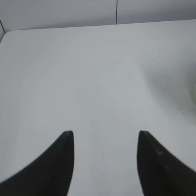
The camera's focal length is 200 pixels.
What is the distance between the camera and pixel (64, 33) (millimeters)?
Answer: 674mm or so.
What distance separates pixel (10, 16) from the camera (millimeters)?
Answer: The depth is 695mm.
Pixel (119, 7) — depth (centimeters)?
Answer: It's about 71.1cm away.
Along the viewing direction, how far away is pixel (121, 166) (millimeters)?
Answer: About 365mm.
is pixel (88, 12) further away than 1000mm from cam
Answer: No.
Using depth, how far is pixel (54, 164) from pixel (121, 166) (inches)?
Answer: Roughly 12.0in.
